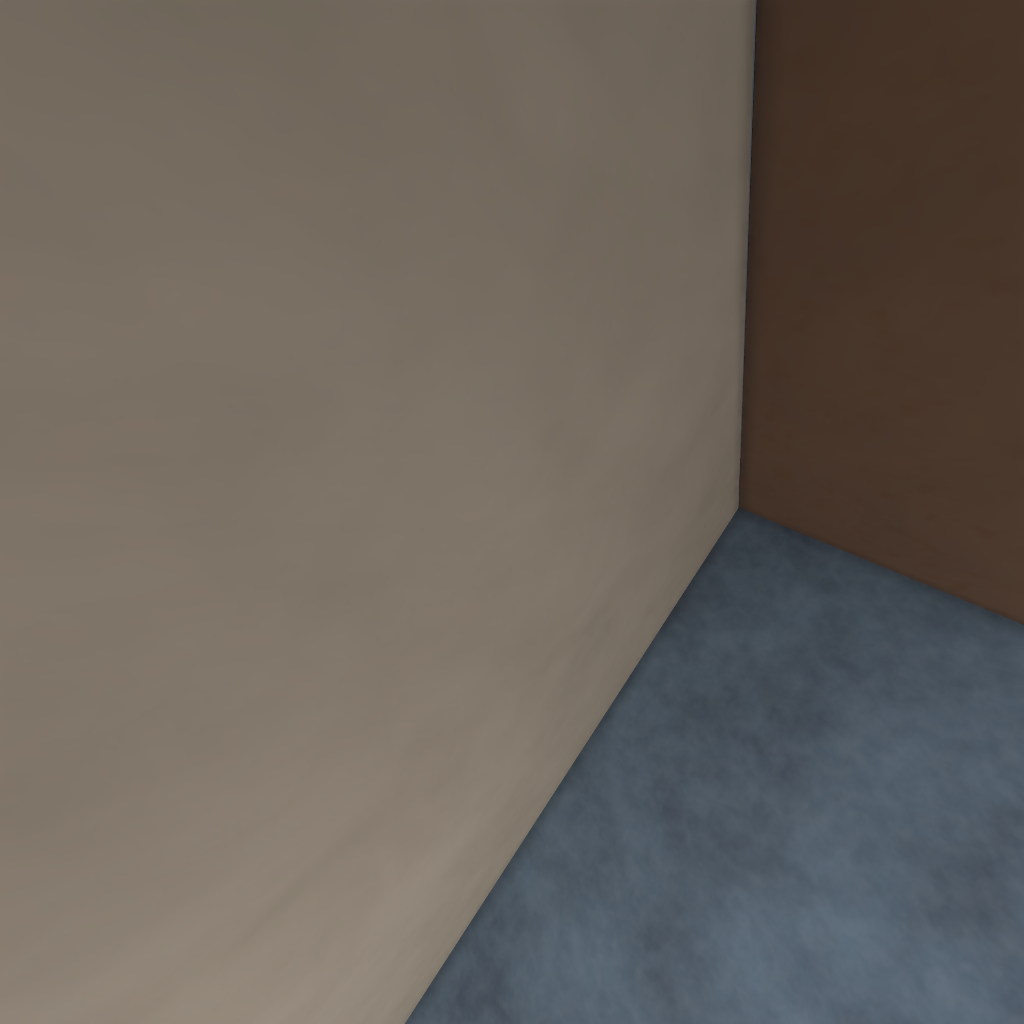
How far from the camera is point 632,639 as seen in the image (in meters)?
1.368

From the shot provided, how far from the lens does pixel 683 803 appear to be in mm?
1341

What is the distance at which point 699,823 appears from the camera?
1305mm

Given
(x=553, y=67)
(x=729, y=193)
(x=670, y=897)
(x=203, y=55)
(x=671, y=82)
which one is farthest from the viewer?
(x=670, y=897)

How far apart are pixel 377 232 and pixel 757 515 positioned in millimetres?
1669

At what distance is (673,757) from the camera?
4.602 ft

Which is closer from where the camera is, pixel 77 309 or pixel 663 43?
pixel 77 309

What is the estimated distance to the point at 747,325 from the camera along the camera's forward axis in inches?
35.82

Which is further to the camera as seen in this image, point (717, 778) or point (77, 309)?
point (717, 778)

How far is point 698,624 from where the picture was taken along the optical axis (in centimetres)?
153.9

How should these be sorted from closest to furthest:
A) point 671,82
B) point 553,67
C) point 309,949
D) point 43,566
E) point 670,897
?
point 43,566, point 553,67, point 671,82, point 309,949, point 670,897

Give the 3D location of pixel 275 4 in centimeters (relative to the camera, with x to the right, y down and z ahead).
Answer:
(-13.2, -28.3, 23.7)

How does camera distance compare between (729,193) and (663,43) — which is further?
(729,193)

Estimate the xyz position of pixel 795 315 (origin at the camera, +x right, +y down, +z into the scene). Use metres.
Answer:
(0.549, -0.381, 0.822)

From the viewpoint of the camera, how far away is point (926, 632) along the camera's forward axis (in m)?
1.272

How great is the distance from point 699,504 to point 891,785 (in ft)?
3.027

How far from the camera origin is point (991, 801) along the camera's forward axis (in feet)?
3.556

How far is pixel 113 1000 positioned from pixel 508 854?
1.211 meters

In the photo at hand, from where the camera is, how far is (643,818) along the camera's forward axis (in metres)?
1.368

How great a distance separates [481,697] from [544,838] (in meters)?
1.047

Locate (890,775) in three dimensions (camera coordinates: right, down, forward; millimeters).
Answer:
(1051, 731, 1178)

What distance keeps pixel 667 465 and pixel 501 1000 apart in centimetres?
171.4

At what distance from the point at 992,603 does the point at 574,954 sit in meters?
1.602
